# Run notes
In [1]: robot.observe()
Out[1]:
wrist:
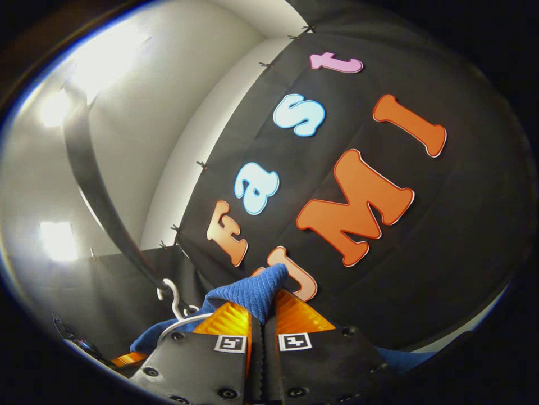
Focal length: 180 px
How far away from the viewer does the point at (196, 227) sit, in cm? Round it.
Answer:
104
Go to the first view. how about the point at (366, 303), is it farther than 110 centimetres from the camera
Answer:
No
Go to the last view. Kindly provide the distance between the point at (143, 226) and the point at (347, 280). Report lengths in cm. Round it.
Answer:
277
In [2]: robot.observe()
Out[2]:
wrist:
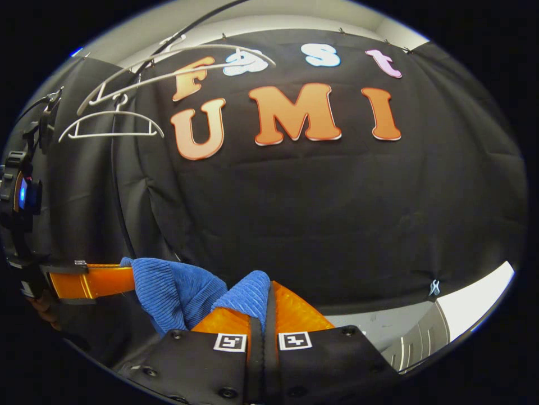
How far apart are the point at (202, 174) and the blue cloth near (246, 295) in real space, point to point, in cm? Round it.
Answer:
78
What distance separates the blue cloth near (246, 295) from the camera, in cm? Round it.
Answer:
11
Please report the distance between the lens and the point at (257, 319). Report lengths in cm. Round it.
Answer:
8
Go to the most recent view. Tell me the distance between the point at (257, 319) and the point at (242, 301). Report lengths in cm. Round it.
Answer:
2
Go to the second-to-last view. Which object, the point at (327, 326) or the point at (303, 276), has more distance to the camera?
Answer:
point at (303, 276)
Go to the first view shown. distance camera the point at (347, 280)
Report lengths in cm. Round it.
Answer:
56
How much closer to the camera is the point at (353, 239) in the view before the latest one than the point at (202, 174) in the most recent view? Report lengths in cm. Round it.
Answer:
23
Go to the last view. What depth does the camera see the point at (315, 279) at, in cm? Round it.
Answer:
81
